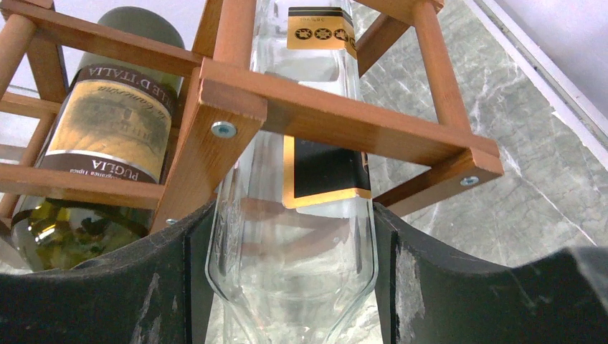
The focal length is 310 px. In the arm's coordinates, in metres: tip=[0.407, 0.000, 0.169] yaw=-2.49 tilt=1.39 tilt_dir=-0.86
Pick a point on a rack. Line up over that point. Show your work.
Rack: pixel (246, 98)
Where the gripper would land: (297, 209)
Gap right in the image ≈ 0.010 m, ignoring height (the point only appears left of the landing spot because of the viewpoint)
Gap up in the image ≈ 0.008 m
Image right, in the arm's axes = (cos(yaw), sin(yaw)) = (cos(-2.49), sin(-2.49)) = (-0.795, -0.606)
Image up, in the arm's axes = (-sin(yaw), cos(yaw)) = (0.606, -0.795)
Move = gap right · image right + gap up · image up = 0.010 · (-0.795, -0.606) + 0.008 · (0.606, -0.795) = (-0.003, -0.012) m
New position = tip + move = (0.407, 0.000) + (-0.003, -0.012) = (0.404, -0.012) m
Distance to move = √((-0.003)² + (-0.012)²) = 0.012 m
Lined up to begin with (within 0.02 m)? 0.012 < 0.02, so yes
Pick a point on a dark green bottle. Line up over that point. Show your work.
Dark green bottle: pixel (106, 140)
Where the gripper would land: (297, 209)
Gap right in the image ≈ -0.128 m
Gap up in the image ≈ 0.058 m
Image right, in the arm's axes = (cos(yaw), sin(yaw)) = (cos(-2.49), sin(-2.49)) = (-0.795, -0.606)
Image up, in the arm's axes = (-sin(yaw), cos(yaw)) = (0.606, -0.795)
Move = gap right · image right + gap up · image up = -0.128 · (-0.795, -0.606) + 0.058 · (0.606, -0.795) = (0.137, 0.031) m
New position = tip + move = (0.407, 0.000) + (0.137, 0.031) = (0.544, 0.031) m
Distance to move = √(0.137² + 0.031²) = 0.140 m
Lined up to begin with (within 0.02 m)? 0.140 ≥ 0.02, so no
